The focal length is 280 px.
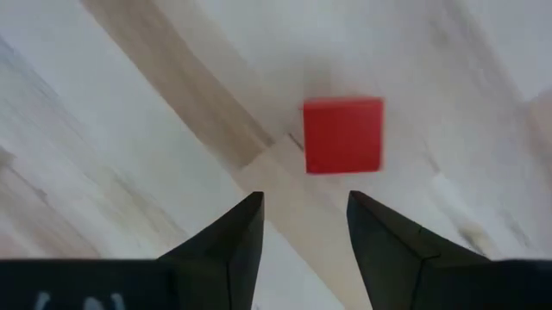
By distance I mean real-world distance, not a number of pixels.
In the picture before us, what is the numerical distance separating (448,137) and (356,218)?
0.065 m

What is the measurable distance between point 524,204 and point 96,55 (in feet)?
0.692

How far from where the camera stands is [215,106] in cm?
13.0

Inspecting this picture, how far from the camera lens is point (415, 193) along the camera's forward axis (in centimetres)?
13.2

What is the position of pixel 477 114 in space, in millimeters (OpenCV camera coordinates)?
(86, -18, 120)

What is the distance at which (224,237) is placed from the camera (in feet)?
0.226

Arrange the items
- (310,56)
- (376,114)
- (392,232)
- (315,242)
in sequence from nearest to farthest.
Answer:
(392,232)
(376,114)
(310,56)
(315,242)

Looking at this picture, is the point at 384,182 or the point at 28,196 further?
the point at 28,196

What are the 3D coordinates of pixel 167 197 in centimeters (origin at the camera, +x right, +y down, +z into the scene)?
(-5.8, 2.1, 14.6)

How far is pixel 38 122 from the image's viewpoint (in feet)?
0.462

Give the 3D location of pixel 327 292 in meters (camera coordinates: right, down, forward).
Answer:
(0.027, 0.074, 0.153)

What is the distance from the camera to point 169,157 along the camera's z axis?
0.457 ft

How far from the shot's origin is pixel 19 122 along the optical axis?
5.58 inches

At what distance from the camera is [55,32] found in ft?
0.416

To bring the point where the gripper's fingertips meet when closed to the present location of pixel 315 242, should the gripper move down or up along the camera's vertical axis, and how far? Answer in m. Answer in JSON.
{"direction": "down", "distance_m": 0.026}

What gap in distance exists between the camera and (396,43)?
115 millimetres

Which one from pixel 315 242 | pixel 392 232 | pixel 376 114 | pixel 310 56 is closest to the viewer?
pixel 392 232

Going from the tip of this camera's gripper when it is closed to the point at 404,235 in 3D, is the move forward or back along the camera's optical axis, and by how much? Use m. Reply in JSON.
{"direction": "back", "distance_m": 0.040}

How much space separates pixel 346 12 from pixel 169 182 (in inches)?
4.51

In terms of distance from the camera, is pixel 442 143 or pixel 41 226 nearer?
pixel 442 143

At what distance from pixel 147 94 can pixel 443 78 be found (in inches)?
5.21

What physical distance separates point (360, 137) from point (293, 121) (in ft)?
0.122

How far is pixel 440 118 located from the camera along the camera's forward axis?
0.399ft

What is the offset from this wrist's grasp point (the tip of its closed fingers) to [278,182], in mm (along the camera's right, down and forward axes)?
(-11, -6, 28)

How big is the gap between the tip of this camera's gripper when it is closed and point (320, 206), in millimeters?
32

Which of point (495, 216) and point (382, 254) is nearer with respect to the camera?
point (382, 254)

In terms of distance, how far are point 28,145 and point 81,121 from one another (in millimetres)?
36
